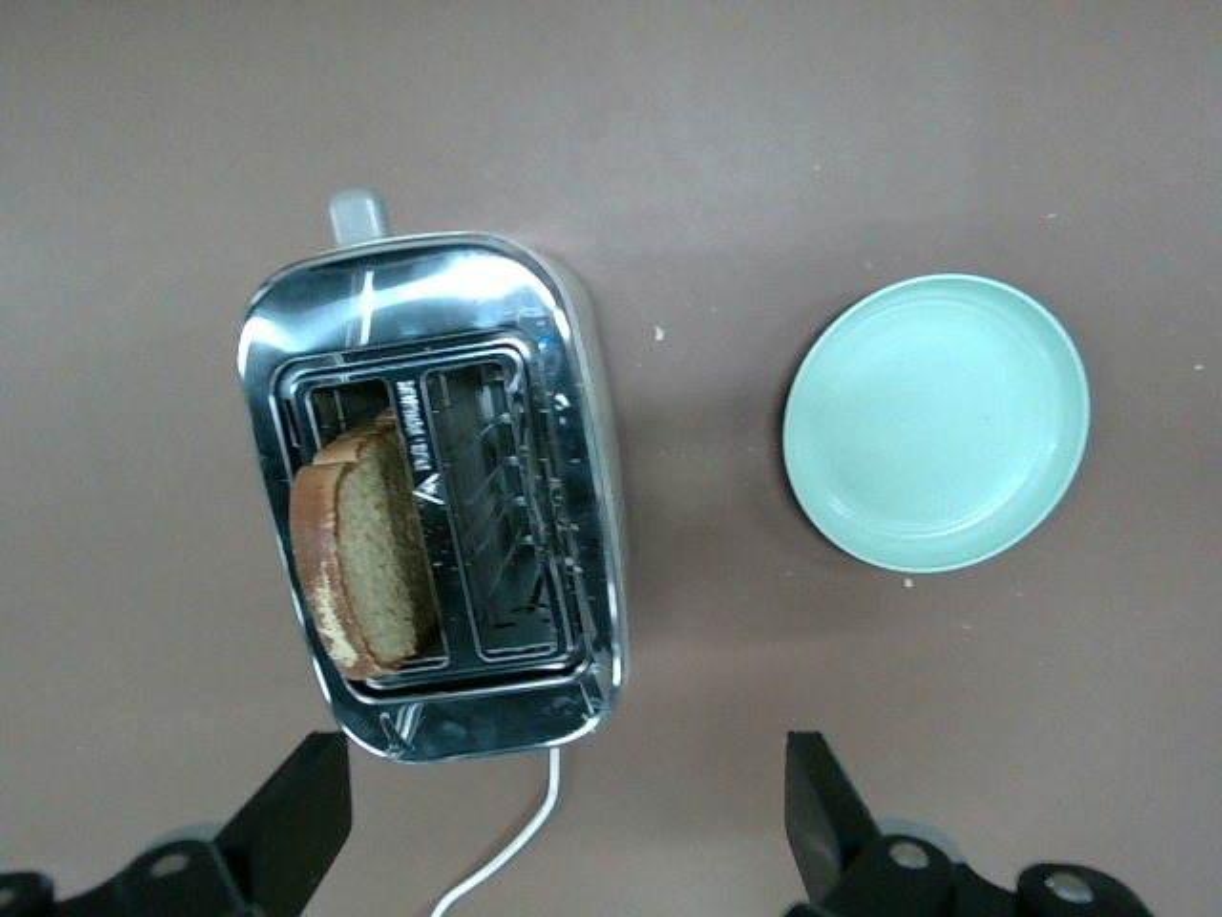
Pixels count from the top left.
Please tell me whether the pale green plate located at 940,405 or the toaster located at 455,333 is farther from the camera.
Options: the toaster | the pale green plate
the pale green plate
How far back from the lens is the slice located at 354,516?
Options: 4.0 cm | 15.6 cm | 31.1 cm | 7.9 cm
31.1 cm
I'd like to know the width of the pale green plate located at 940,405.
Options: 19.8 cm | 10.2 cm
19.8 cm
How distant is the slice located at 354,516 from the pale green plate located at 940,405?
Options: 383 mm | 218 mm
383 mm
